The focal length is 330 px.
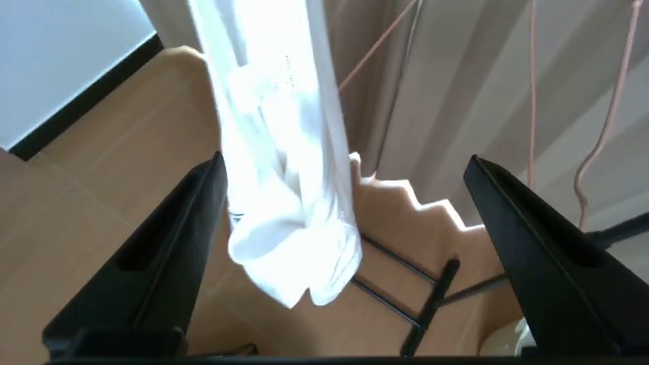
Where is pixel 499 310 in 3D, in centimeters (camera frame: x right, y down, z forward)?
(63.4, 46.0, 116.9)

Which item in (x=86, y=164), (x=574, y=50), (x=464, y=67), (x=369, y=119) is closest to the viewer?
(x=574, y=50)

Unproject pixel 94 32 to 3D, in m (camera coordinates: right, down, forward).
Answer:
(-1.075, -0.706, 1.519)

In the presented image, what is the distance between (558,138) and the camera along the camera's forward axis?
2.555 ft

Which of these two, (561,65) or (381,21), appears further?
(381,21)

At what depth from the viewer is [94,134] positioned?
5.161 ft

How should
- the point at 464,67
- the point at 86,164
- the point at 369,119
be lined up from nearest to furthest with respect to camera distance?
the point at 464,67 → the point at 369,119 → the point at 86,164

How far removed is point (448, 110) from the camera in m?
0.96

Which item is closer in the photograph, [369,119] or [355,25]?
[355,25]

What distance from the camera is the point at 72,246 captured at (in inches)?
52.19

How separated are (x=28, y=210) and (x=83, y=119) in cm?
49.5

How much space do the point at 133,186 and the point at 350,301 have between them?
1063mm

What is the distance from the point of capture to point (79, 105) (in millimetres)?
1594

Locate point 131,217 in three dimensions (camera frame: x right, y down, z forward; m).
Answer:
(-0.815, 0.146, 1.381)

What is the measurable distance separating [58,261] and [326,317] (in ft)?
3.60

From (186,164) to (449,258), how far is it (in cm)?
119.4

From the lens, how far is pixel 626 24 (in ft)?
1.84

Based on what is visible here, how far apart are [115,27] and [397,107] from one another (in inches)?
58.03

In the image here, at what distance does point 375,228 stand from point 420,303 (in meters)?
0.32

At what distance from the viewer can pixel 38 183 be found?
1457 millimetres

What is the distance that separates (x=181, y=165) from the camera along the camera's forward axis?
4.883ft

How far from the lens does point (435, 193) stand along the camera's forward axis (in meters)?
1.31

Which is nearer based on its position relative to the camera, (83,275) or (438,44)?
(438,44)
